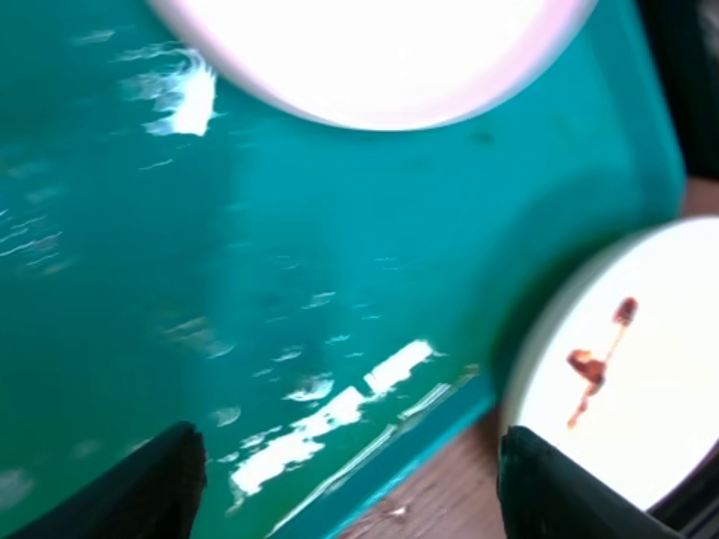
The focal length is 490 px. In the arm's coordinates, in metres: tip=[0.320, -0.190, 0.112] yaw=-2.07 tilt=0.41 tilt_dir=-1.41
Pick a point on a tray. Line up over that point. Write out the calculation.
Tray: at (274, 279)
Going straight down, the gripper lands at: (256, 299)
Error right in the picture ≈ 0.008 m
Error up in the picture ≈ 0.008 m
Picture right, in the arm's axes = (cos(yaw), sin(yaw)) = (cos(-2.07), sin(-2.07)) = (-0.479, -0.878)
Picture up, in the arm's axes = (-sin(yaw), cos(yaw)) = (0.878, -0.479)
Move = error right × picture right + error up × picture up = 0.008 × (-0.479, -0.878) + 0.008 × (0.878, -0.479) = (0.003, -0.011) m
Target = tip + move = (0.320, -0.190) + (0.003, -0.011) = (0.323, -0.201) m
Distance to move = √(0.003² + (-0.011)²) = 0.011 m
Lined up before moving (within 0.02 m)? 0.011 < 0.02, so yes
